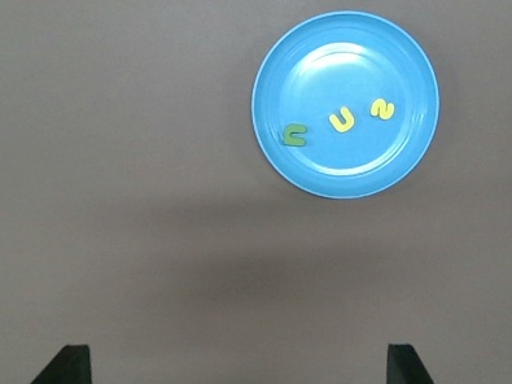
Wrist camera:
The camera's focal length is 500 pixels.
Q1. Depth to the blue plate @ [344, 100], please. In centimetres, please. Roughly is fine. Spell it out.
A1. fifty-five centimetres

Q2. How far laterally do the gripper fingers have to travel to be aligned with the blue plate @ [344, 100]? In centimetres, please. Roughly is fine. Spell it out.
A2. right: nine centimetres

